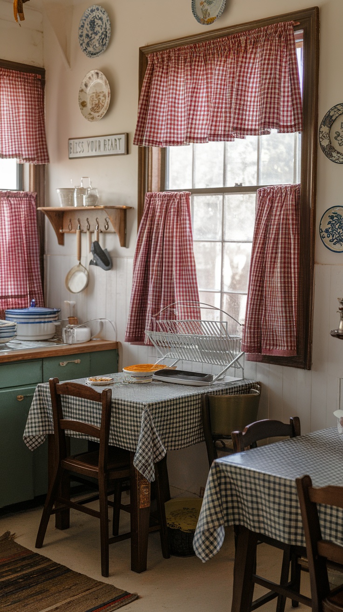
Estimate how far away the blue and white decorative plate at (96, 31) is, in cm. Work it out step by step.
Opposite edges: (93, 4), (93, 58)
Actual size parallel to the image plane ~ 34.2 cm
Size in the image = 58 - 4 = 54 px
Focal length ~ 650 px
Depth = focal length * actual size / size in the image = 650 * 34.2 / 54 = 411.7 cm
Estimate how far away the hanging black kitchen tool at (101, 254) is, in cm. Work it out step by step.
Opposite edges: (94, 241), (110, 269)
Actual size parallel to the image plane ~ 21.0 cm
Size in the image = sqrt((110 - 94)**2 + (269 - 241)**2) = 32 px
Depth = focal length * actual size / size in the image = 650 * 21.0 / 32 = 426.6 cm
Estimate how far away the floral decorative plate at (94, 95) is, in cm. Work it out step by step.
Opposite edges: (94, 69), (94, 121)
Actual size parallel to the image plane ~ 33.6 cm
Size in the image = 121 - 69 = 52 px
Depth = focal length * actual size / size in the image = 650 * 33.6 / 52 = 420.0 cm
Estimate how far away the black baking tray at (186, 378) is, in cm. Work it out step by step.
Opposite edges: (154, 373), (212, 381)
Actual size parallel to the image plane ~ 31.3 cm
Size in the image = sqrt((212 - 154)**2 + (381 - 373)**2) = 59 px
Depth = focal length * actual size / size in the image = 650 * 31.3 / 59 = 344.8 cm
